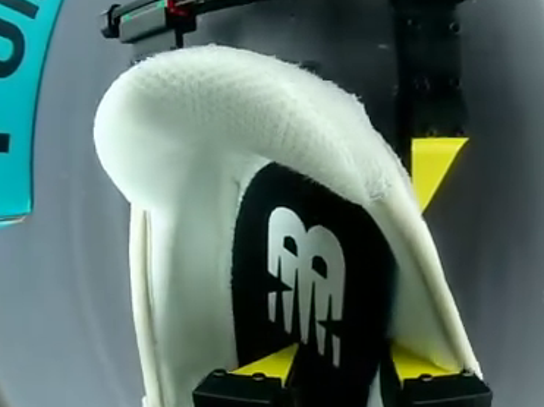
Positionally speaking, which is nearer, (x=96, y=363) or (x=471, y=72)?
(x=471, y=72)

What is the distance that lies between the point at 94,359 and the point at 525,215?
0.305 meters

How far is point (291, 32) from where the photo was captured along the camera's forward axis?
0.483ft

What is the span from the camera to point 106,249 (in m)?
0.180

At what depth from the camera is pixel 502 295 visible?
0.122m

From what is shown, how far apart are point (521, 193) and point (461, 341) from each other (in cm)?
9.6

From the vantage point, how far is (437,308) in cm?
7.6

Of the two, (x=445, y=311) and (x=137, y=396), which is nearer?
(x=445, y=311)

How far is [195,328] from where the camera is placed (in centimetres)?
9.6

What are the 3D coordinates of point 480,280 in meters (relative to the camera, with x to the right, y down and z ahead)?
(0.103, 0.038, 0.126)

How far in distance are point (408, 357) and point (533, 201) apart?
4.28 inches

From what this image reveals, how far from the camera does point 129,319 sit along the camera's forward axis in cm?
17.8

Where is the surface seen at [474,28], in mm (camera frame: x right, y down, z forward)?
(102, -101, 123)

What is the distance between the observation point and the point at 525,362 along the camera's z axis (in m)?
0.117

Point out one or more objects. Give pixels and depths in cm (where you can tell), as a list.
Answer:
- black insole (310, 309): 11.3 cm
- shoe (194, 142)

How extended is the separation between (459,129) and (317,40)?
0.093m

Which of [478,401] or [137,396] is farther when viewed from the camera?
[137,396]

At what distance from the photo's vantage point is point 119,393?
0.617ft
